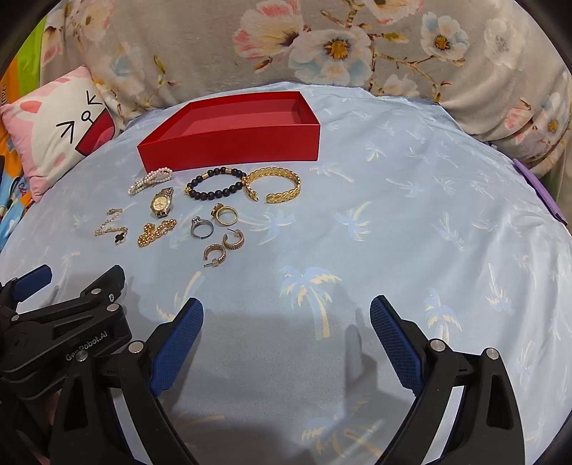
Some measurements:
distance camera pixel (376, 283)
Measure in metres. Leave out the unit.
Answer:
0.15
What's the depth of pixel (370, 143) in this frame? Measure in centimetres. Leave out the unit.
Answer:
31
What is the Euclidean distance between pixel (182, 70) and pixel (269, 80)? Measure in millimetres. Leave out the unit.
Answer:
248
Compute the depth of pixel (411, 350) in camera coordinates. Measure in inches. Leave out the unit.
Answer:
3
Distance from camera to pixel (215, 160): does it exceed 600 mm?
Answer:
no
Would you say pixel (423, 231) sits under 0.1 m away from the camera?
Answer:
no
